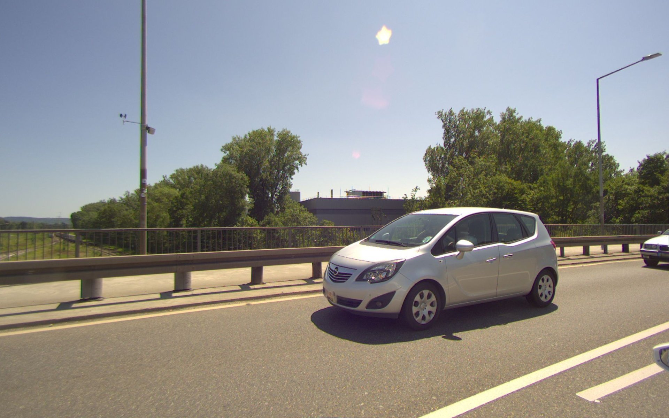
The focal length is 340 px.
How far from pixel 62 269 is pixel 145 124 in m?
4.51

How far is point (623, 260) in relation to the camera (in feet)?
35.2

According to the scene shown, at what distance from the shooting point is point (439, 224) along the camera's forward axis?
654 centimetres

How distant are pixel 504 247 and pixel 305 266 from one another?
4.63 metres

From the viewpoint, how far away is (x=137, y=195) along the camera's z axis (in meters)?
8.23

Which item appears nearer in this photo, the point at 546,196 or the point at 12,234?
the point at 12,234

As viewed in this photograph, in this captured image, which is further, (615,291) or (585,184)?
(585,184)

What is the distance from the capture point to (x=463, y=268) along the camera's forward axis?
4.76 meters

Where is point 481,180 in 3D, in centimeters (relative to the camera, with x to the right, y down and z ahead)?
(2309, -474, 5498)

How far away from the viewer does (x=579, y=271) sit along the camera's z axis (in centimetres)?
870

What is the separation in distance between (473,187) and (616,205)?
15.4 m

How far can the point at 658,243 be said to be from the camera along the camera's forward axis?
10.4m

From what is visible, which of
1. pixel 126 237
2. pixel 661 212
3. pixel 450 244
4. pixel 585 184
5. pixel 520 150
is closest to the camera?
pixel 450 244

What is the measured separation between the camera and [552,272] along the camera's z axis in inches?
229

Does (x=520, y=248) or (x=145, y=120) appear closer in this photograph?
(x=520, y=248)

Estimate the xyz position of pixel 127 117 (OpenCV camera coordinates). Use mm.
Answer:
(-5046, -2176, 8264)

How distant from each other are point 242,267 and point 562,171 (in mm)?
54032

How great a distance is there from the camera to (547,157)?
66604mm

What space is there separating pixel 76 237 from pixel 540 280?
30.8 ft

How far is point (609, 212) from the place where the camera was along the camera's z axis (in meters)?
41.3

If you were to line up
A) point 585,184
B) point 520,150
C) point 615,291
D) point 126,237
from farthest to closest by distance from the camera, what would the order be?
point 520,150 > point 585,184 > point 126,237 > point 615,291

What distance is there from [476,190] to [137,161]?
4857 centimetres

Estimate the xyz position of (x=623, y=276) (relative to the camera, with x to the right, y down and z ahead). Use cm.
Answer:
(669, 146, 800)
